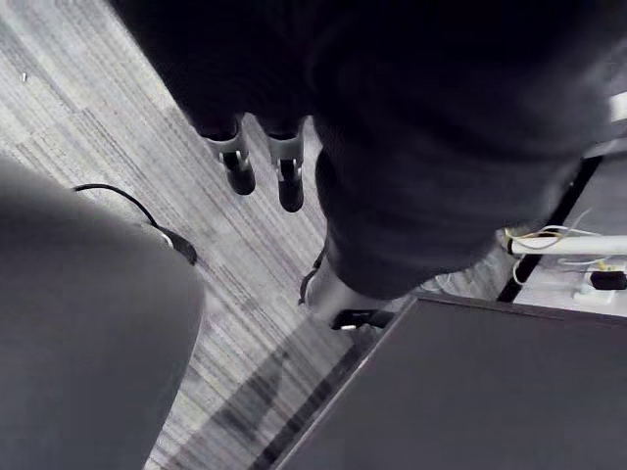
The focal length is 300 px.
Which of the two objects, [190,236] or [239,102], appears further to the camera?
[190,236]

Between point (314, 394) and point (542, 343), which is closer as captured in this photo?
point (542, 343)

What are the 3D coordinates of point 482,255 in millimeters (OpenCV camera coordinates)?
(43, 3, 80)

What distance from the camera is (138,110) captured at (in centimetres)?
53.9

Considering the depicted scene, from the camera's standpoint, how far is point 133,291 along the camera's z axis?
0.560 feet

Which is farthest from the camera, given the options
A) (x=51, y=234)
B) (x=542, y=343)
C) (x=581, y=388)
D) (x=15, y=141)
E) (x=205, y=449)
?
(x=205, y=449)

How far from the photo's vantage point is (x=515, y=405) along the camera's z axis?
0.292 meters

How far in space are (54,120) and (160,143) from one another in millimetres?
157

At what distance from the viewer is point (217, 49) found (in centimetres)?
7.0

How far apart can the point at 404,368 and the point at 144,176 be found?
54.7 centimetres

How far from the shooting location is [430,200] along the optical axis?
6.7 cm

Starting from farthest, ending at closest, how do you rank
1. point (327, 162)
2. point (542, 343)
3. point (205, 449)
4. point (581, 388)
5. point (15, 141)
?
point (205, 449), point (15, 141), point (542, 343), point (581, 388), point (327, 162)

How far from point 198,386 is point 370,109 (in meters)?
0.679

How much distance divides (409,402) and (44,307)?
368mm

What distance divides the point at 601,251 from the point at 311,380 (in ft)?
3.116

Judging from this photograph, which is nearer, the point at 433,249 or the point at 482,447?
the point at 433,249

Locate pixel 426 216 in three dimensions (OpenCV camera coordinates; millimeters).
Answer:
(26, -7, 72)

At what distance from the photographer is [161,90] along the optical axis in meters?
0.553

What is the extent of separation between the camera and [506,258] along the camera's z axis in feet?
3.493

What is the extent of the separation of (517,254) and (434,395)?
37.36 inches

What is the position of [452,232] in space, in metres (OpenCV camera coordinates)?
(0.032, -0.003, 0.073)

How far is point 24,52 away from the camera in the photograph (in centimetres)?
46.8

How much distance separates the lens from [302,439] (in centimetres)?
42.8
